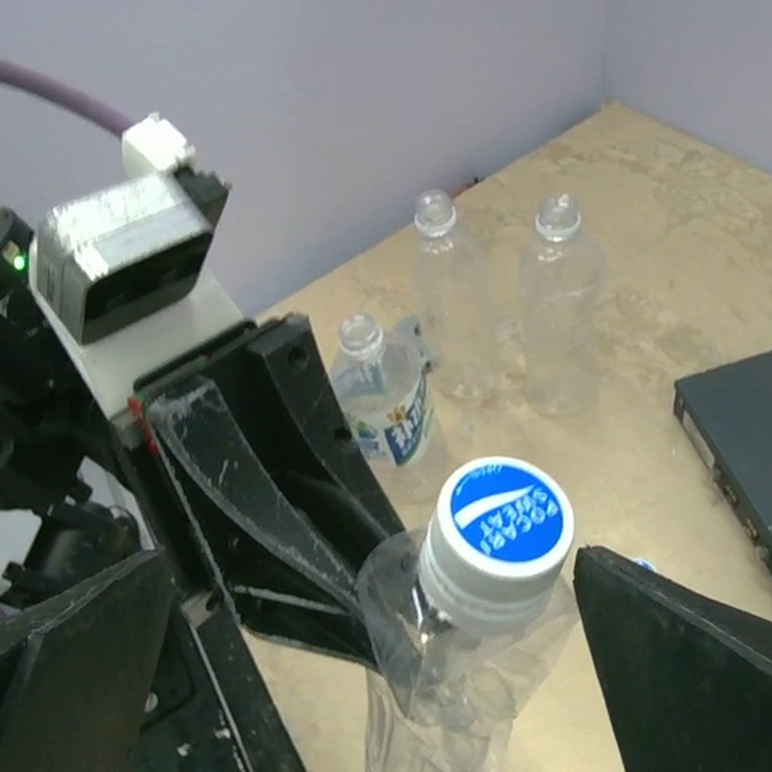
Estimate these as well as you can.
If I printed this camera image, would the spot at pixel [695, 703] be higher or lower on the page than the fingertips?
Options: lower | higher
lower
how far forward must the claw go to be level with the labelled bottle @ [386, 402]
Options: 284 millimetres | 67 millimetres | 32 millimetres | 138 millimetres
284 millimetres
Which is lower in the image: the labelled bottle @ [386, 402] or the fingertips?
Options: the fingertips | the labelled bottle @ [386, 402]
the fingertips
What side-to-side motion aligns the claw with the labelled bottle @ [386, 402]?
right: 8 millimetres
